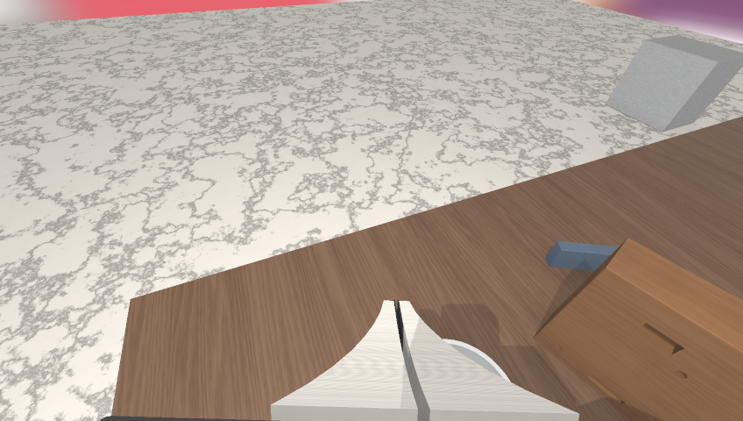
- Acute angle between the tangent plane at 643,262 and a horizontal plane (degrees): 0°
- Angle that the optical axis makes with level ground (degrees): 45°
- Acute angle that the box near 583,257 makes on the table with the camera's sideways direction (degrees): 6°
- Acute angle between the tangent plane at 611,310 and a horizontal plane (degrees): 90°
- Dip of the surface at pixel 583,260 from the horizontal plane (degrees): 90°
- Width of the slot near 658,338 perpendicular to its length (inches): 0.4 inches
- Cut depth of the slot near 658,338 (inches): 0.3 inches
